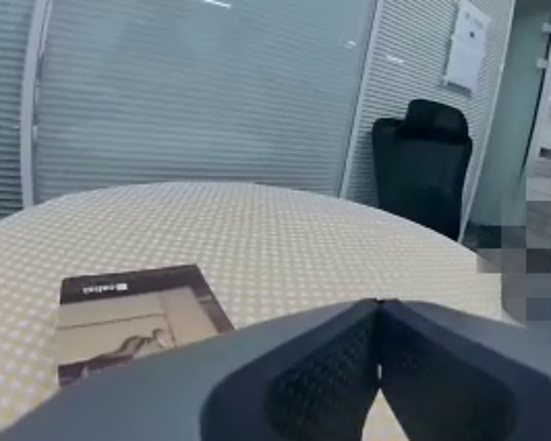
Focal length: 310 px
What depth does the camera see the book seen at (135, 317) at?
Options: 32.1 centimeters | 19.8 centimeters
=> 32.1 centimeters
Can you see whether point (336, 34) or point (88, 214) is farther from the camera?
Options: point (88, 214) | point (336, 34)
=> point (336, 34)
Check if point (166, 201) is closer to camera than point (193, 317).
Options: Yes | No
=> No
